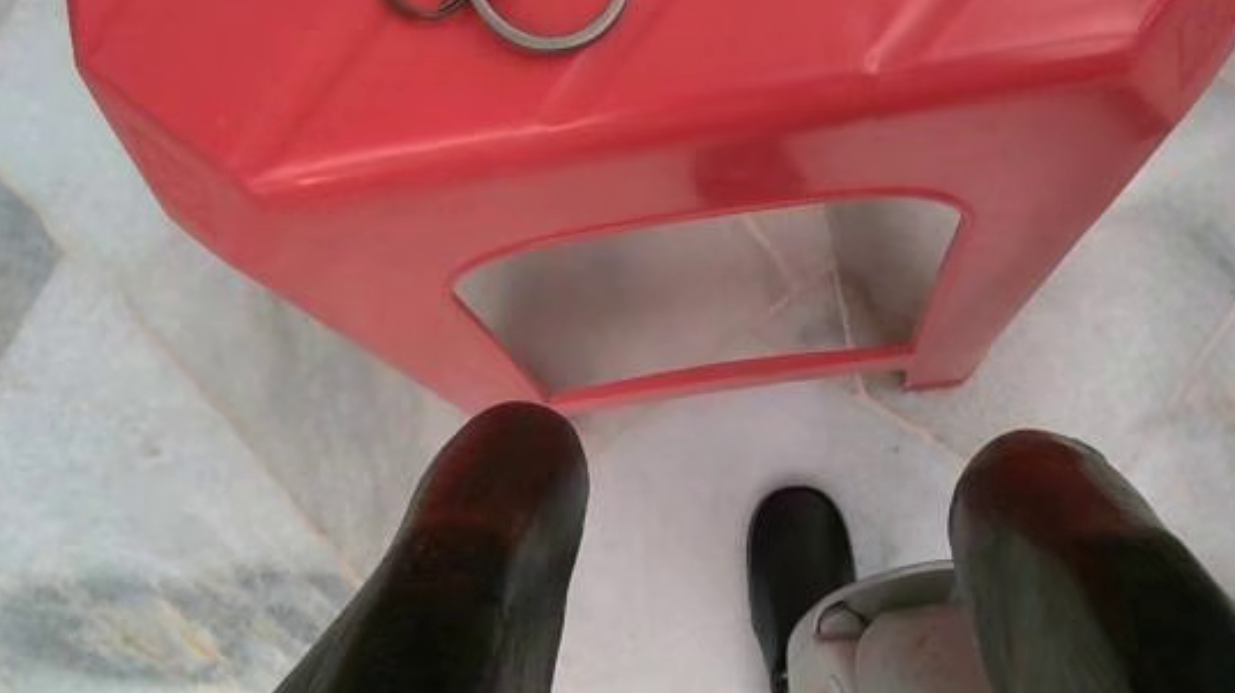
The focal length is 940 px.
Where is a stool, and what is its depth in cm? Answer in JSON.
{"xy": [985, 49], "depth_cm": 19.7}
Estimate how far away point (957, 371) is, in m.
0.564
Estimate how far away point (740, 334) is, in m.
0.634
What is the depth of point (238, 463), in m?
0.656
